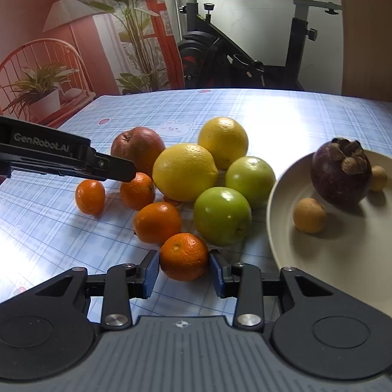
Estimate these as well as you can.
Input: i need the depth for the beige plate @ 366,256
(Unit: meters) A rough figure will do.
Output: About 0.15 m
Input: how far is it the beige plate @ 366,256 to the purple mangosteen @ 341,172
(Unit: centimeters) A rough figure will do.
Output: About 8 cm
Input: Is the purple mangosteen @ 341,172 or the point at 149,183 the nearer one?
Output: The purple mangosteen @ 341,172
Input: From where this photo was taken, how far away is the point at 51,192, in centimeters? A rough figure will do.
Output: About 30 cm
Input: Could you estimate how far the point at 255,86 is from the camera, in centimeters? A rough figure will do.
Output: About 96 cm
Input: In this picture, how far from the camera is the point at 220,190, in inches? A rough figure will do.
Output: About 7 in
